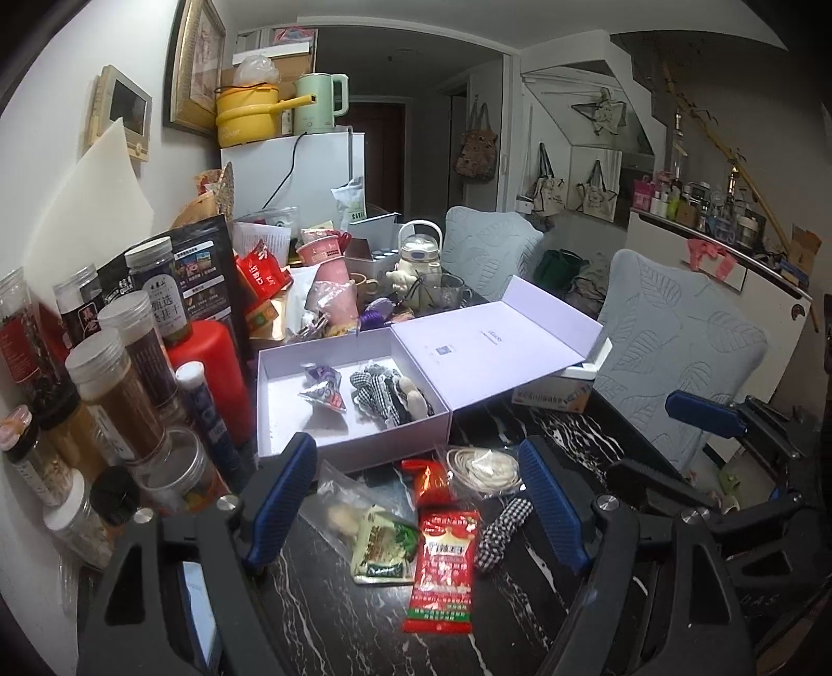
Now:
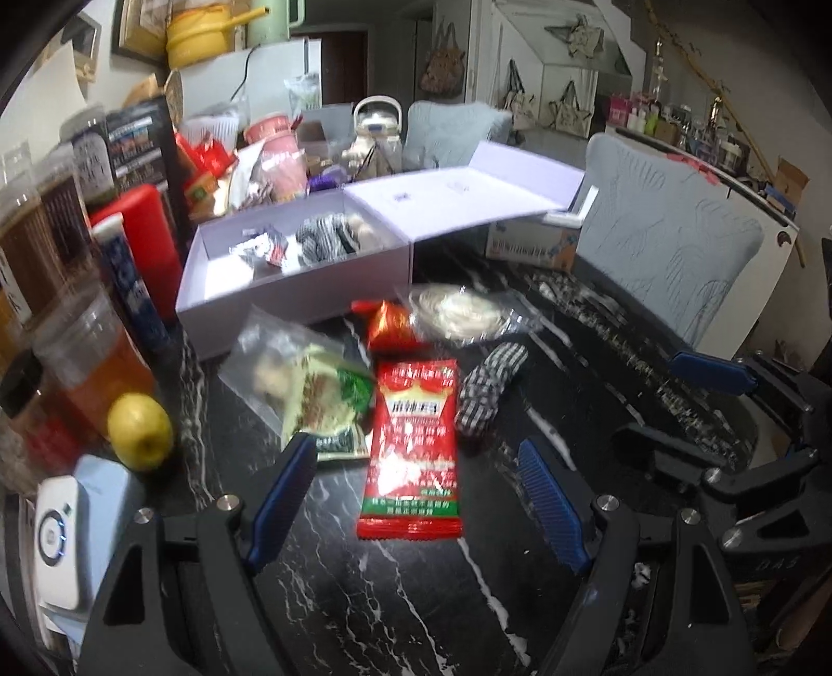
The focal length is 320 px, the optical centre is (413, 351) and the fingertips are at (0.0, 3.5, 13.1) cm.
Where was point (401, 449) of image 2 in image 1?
[436, 578]
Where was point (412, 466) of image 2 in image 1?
[442, 589]
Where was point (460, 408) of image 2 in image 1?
[479, 554]
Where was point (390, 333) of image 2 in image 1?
[431, 493]
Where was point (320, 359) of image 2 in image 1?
[382, 515]
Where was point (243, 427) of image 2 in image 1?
[318, 551]
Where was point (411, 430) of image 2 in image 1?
[443, 566]
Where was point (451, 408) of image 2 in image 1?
[472, 550]
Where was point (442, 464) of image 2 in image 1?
[462, 588]
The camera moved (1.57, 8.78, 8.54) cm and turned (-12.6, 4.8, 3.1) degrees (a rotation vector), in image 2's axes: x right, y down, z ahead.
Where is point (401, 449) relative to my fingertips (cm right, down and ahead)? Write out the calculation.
Same point in image 1: (436, 578)
Lens distortion: too large to triangulate
Depth ~ 18.9 cm
Right of the camera ~ -0.7 cm
Down from the camera ~ 6.0 cm
Offset = (right, down, depth) - fingertips = (-0.7, 6.0, 18.9) - (0.0, 3.5, 13.1) = (-0.7, 2.5, 5.8) cm
Between the fingers? no
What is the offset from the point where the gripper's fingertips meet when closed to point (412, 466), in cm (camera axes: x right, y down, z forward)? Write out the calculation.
Same point in image 1: (442, 589)
Lens distortion: too large to triangulate
Depth ~ 18.1 cm
Right of the camera ~ -0.1 cm
Down from the camera ~ 6.8 cm
Offset = (right, down, depth) - fingertips = (-0.1, 6.8, 18.1) - (0.0, 3.5, 13.1) = (-0.1, 3.3, 5.0) cm
Between the fingers? no
